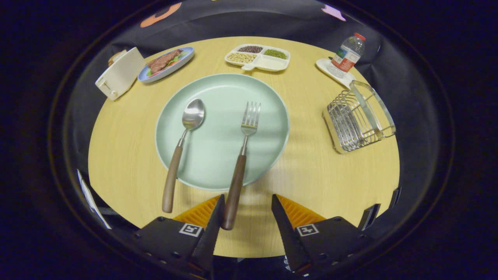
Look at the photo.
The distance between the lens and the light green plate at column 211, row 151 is 175 millimetres.
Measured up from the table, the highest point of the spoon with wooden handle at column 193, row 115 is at 50 millimetres.
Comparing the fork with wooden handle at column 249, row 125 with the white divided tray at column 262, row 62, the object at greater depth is the white divided tray.
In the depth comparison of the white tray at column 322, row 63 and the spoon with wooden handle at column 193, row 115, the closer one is the spoon with wooden handle.
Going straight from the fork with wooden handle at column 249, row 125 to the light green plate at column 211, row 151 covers 73 millimetres.
